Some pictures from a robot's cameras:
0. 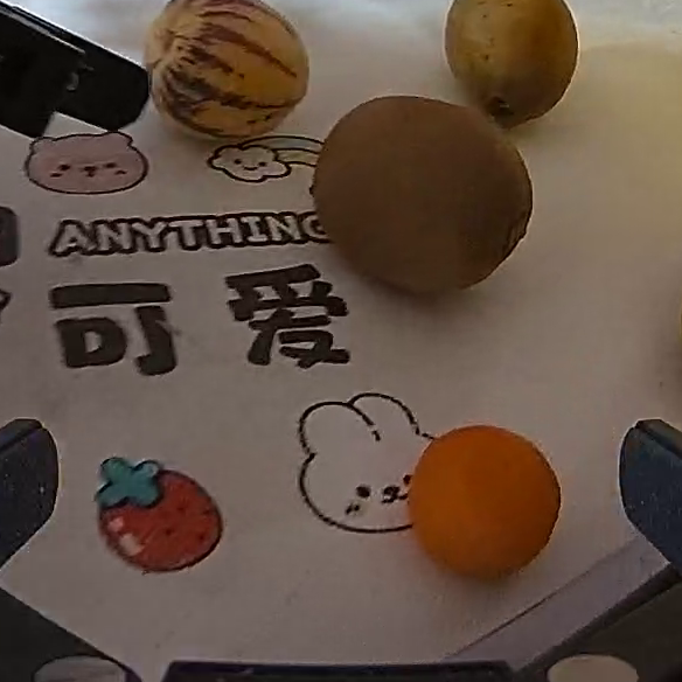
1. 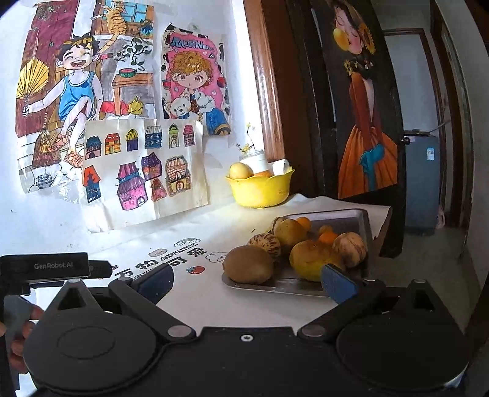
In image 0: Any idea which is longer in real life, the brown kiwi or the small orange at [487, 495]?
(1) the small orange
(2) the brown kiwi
(2)
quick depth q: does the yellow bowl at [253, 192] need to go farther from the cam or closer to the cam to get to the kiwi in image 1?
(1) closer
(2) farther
(1)
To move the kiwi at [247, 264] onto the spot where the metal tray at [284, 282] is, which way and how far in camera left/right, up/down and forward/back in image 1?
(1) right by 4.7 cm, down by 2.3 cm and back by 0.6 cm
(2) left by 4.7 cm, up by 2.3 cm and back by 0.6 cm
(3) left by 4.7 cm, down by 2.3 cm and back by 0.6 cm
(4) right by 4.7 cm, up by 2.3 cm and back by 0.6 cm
(1)
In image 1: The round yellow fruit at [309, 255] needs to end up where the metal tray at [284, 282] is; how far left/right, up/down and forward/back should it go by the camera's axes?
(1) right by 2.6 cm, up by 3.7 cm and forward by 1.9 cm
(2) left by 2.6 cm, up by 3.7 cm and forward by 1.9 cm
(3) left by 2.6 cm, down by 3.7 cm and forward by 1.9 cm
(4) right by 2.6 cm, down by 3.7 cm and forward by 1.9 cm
(3)
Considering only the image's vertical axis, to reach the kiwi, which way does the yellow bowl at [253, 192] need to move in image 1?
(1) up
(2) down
(2)
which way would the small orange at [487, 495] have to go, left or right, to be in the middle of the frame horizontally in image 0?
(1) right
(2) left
(2)
